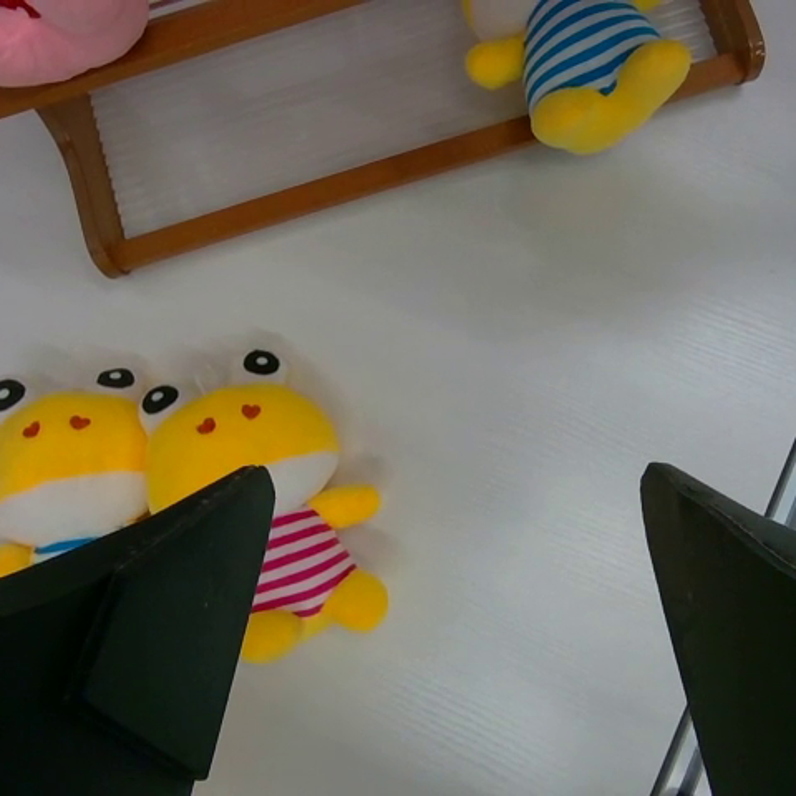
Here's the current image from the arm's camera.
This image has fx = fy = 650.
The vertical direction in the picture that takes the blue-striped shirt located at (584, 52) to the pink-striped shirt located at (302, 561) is down.
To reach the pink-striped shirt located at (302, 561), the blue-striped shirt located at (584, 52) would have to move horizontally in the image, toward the left.
